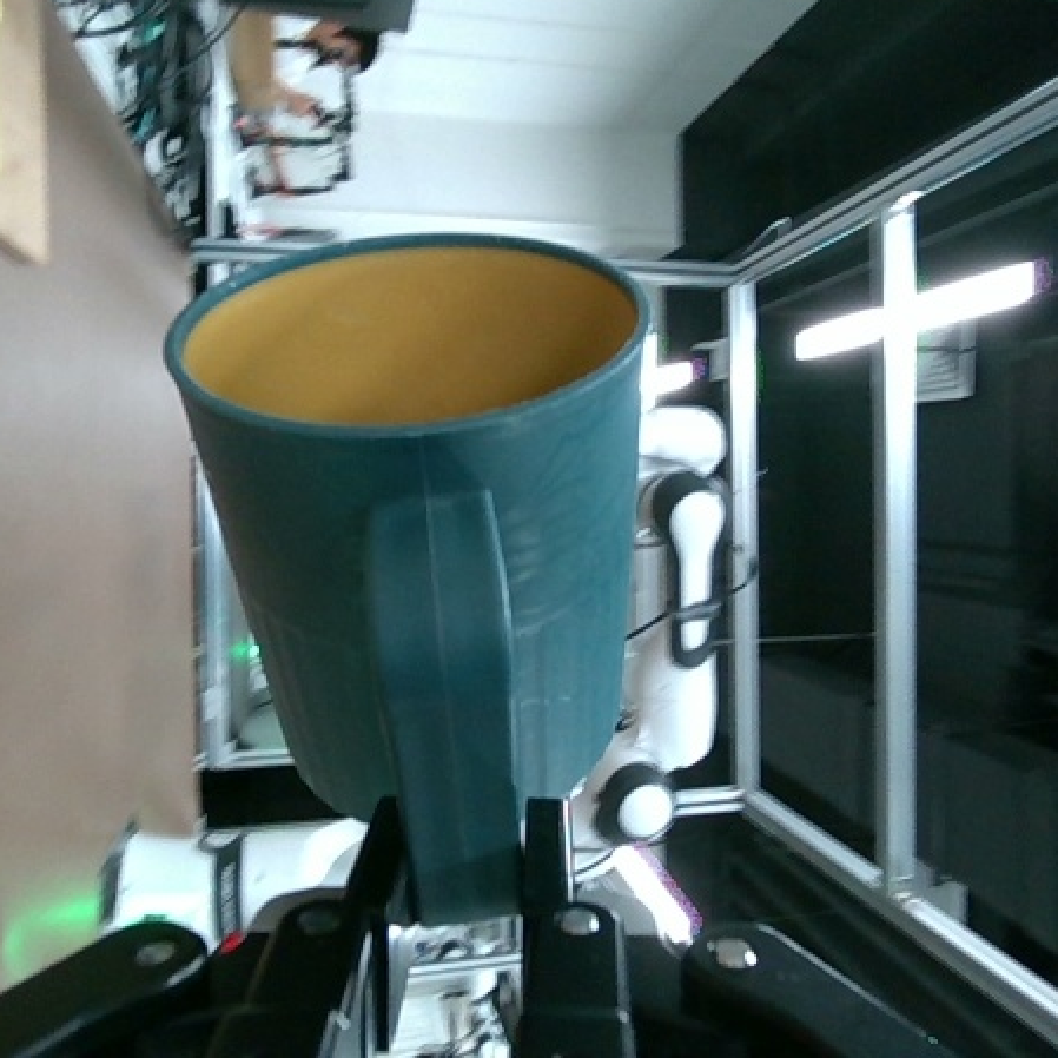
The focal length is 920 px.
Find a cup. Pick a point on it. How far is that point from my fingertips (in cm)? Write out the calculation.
Where the fingertips would meet: at (470, 847), depth ≈ 16.4 cm
Cup: at (413, 458), depth ≈ 12.2 cm
Ahead = object depth − fingertip depth = 12.2 − 16.4 = -4.2 cm
Right of the fingertips ≈ -0.5 cm
Down from the fingertips ≈ -6.8 cm
Straight-line distance = √(ahead² + right² + down²) = √((-4.2)² + (-0.5)² + (-6.8)²) = 8.0 cm
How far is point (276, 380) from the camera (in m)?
0.167
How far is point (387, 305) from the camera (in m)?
0.183
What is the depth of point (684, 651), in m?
1.204
